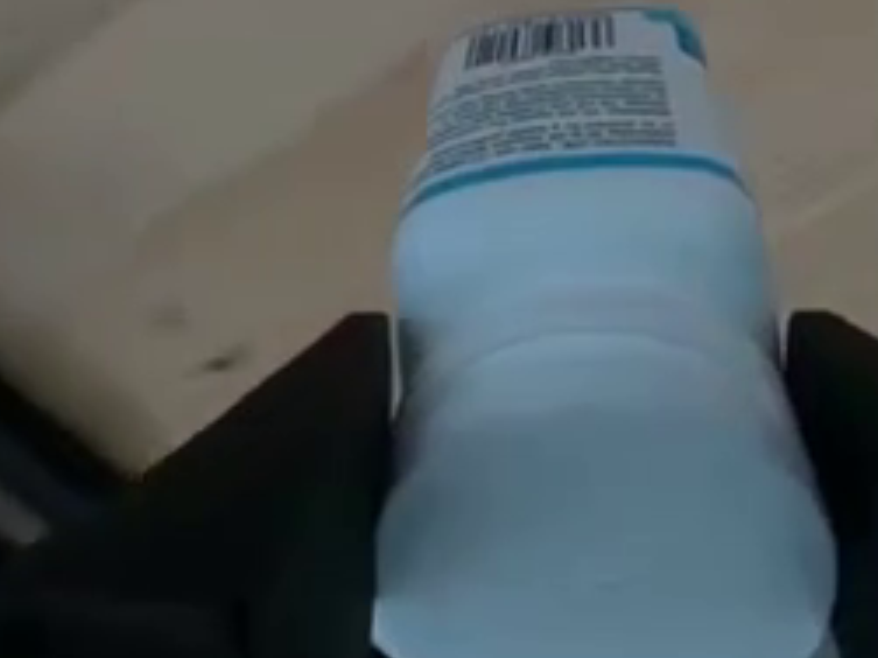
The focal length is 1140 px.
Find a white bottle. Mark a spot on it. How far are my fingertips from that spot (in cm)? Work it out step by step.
Where the fingertips would meet: at (595, 372), depth: about 11.0 cm
White bottle: at (603, 607), depth: about 8.6 cm
Ahead = object depth - fingertip depth = 8.6 - 11.0 = -2.4 cm
Right of the fingertips: about -0.1 cm
Down from the fingertips: about 1.4 cm
Total distance = sqrt(ahead^2 + right^2 + down^2) = sqrt((-2.4)^2 + (-0.1)^2 + 1.4^2) = 2.8 cm
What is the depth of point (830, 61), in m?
0.27
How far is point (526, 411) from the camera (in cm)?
8.5
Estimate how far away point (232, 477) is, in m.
0.07
